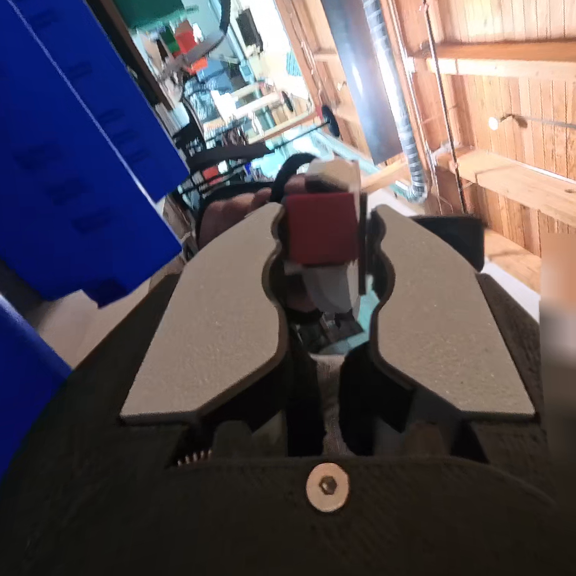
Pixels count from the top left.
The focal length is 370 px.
For this image, determine the depth of the spot at <258, 312>.
A. 0.04 meters B. 0.02 meters C. 0.08 meters
C
how about the red cube located at <319, 234>, is it farther than 0.3 meters from the camera
A. No B. Yes
A
Does the spot at <530, 224> or the spot at <56, 188> sit farther from the camera?
A. the spot at <530, 224> B. the spot at <56, 188>
A
Which sits in front relative to the camera, the spot at <480, 165> or the spot at <508, 10>?
A. the spot at <508, 10> B. the spot at <480, 165>
A
How far is the spot at <258, 312> away from the red cube located at <319, 234>?
A. 0.03 meters B. 0.10 meters C. 0.06 meters D. 0.02 meters
C
How far into the scene is the spot at <521, 15>, counting from the camera?
A. 1.59 meters B. 2.47 meters
B
depth from camera for the spot at <503, 52>
A. 2.64 meters B. 5.44 meters
A
I want to know how far the spot at <508, 10> is from the spot at <480, 165>.
A. 3.34 meters B. 1.54 meters
B
